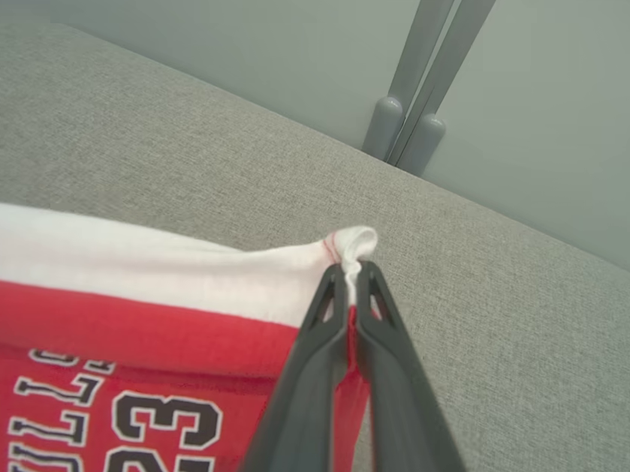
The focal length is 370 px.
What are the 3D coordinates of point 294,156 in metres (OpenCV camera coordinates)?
(-0.014, -0.057, 0.268)

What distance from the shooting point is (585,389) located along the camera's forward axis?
7.99 inches

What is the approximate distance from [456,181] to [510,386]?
44.0 centimetres

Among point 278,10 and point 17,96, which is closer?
point 17,96

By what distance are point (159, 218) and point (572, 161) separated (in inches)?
20.34

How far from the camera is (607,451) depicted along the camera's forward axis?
0.185 meters

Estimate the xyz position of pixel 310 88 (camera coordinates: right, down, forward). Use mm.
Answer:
(-6, -220, 557)

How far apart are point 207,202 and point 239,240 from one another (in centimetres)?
3.3

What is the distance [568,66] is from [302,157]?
347mm

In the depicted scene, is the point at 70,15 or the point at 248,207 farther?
the point at 70,15

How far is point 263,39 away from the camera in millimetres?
526

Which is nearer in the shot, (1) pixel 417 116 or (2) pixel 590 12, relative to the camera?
(2) pixel 590 12

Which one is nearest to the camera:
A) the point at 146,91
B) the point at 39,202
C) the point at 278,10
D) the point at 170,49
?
the point at 39,202

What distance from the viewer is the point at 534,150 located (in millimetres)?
490

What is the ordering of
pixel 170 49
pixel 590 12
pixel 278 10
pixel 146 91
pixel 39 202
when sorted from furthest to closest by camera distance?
pixel 170 49, pixel 278 10, pixel 590 12, pixel 146 91, pixel 39 202

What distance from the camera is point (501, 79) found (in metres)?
0.441

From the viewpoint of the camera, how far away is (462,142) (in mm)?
529

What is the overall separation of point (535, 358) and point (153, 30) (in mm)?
663

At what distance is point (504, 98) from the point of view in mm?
456

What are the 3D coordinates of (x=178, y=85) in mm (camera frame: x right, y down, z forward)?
(-103, -114, 288)

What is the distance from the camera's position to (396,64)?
0.479 metres

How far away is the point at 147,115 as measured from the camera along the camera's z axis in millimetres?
261

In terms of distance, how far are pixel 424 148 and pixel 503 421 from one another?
444 mm
